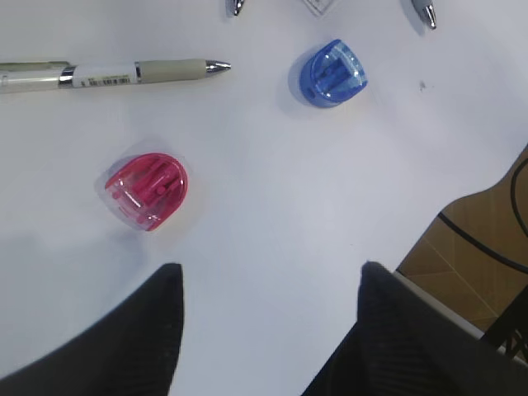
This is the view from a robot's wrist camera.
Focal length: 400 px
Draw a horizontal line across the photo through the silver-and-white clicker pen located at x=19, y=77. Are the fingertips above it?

no

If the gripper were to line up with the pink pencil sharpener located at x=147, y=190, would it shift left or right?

left

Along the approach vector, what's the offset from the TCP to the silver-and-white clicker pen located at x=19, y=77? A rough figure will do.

approx. 12 cm

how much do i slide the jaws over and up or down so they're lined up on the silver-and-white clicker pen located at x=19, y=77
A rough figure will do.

13 cm to the left; 5 cm up

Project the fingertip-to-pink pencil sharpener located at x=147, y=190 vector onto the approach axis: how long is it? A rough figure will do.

approx. 10 cm

